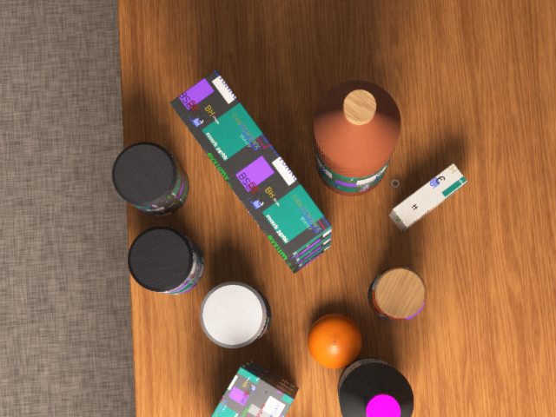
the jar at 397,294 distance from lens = 103.8 cm
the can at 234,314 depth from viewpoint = 107.3 cm
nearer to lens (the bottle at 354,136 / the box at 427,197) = The bottle
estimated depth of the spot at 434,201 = 111.6 cm
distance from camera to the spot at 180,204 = 118.3 cm
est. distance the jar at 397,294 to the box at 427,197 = 13.9 cm
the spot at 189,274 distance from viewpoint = 109.0 cm
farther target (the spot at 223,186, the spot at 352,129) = The spot at 223,186
